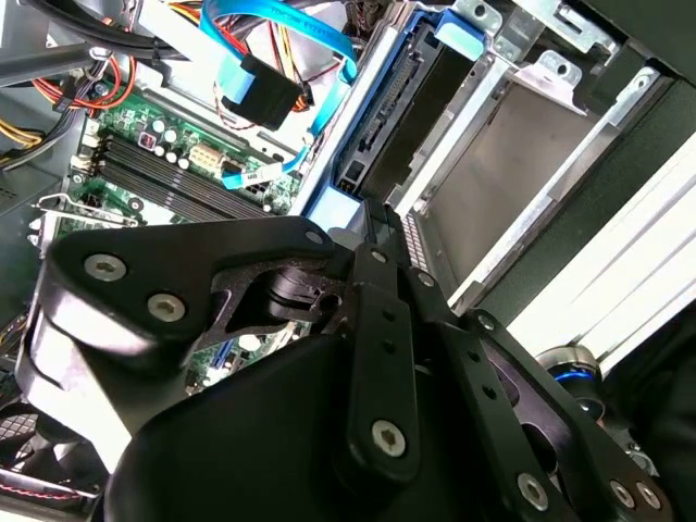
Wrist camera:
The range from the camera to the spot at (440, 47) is 150 mm.
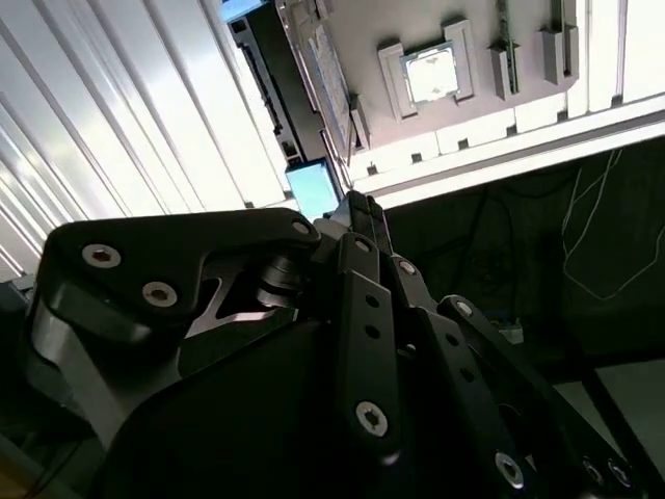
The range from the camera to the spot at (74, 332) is 70 mm.
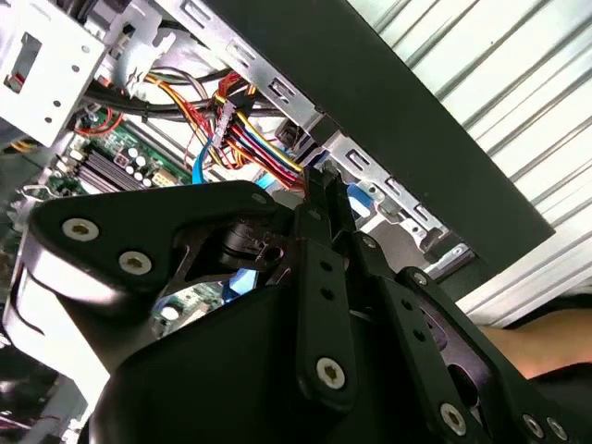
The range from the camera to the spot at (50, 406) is 343 mm.
